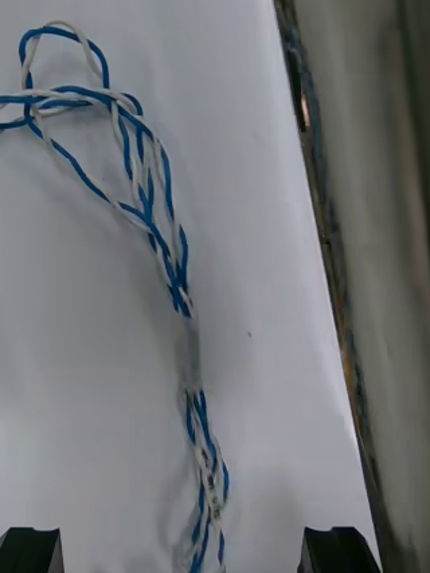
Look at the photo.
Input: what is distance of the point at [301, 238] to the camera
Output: 12.1 centimeters
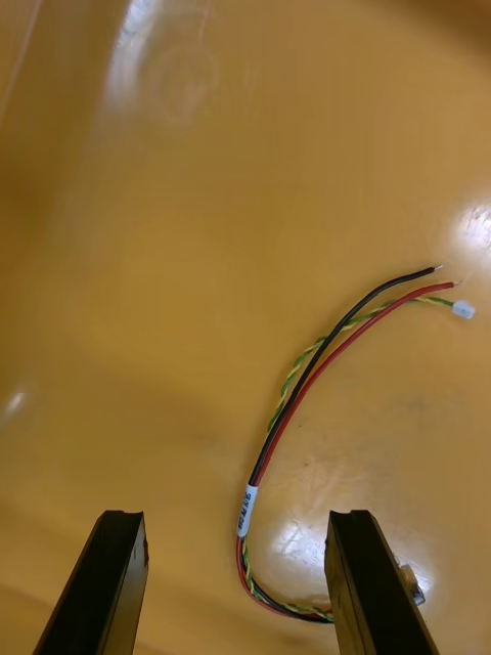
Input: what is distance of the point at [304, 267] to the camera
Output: 13.2 centimeters
